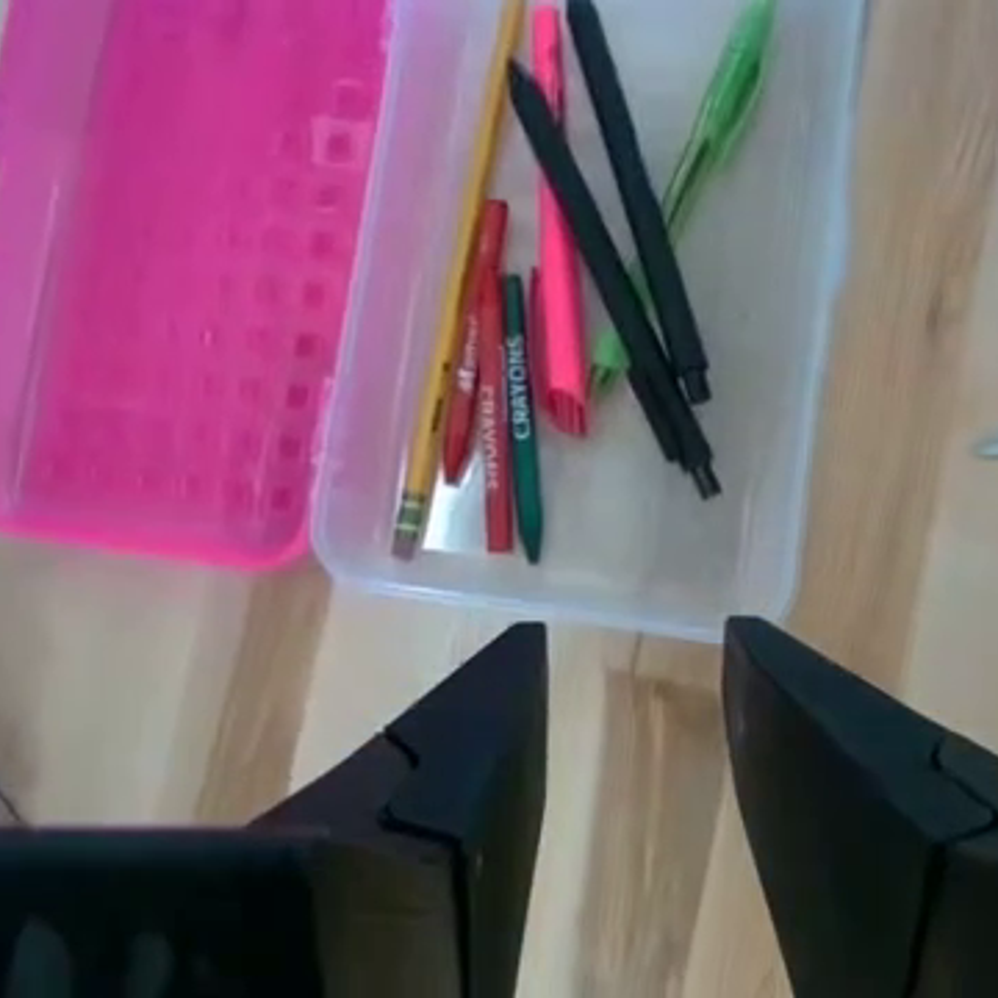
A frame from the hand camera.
Query: A stop to keep the yellow pencil near (431, 417) from being dragged toward the gripper should go on which side of the yellow pencil near (431, 417), right or left, in the camera's view?
Result: Right
Query: To push the yellow pencil near (431, 417) away from the gripper, which side of it should your hand go on, right or left, as seen from the camera?
Result: Right
